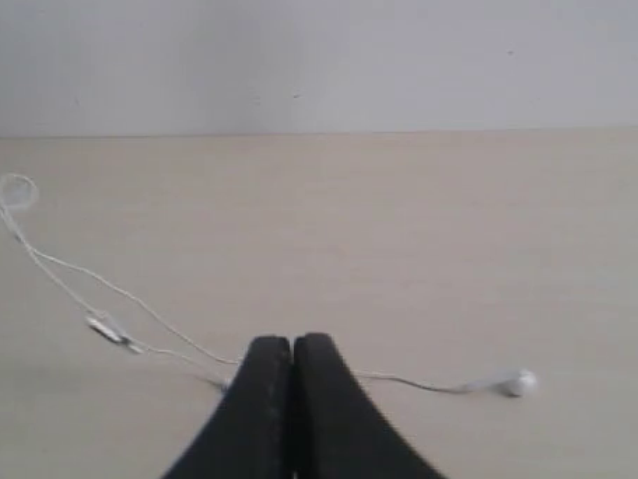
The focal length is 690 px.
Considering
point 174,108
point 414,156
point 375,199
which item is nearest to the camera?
point 375,199

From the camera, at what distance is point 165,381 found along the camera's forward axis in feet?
1.388

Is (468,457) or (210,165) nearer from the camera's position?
(468,457)

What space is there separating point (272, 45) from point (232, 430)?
2.157 feet

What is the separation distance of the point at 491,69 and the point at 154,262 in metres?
0.392

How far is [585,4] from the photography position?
0.655 metres

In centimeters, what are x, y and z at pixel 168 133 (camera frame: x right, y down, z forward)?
(-17.1, -12.0, 77.0)

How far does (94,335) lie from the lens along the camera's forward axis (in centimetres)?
46.6

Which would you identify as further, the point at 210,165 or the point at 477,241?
the point at 210,165

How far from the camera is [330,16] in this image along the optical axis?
681 millimetres

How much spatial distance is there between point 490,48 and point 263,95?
23.7cm

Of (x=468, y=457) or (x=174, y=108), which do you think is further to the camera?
(x=174, y=108)

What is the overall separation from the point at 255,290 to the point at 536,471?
0.222 metres

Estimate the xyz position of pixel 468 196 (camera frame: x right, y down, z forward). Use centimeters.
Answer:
(13.0, -3.8, 61.1)

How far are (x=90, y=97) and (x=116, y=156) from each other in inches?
3.40

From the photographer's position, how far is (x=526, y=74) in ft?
2.295

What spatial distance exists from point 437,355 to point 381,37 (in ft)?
1.228

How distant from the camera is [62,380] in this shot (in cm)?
42.8

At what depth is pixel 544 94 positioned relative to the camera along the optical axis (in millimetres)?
710

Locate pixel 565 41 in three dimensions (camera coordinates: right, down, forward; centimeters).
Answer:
(23.9, -19.3, 67.7)

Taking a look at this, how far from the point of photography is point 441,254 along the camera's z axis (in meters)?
0.532

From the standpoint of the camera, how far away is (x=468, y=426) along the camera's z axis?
38.5 cm

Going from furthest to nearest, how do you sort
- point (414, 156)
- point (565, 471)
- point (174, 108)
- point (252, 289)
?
1. point (174, 108)
2. point (414, 156)
3. point (252, 289)
4. point (565, 471)
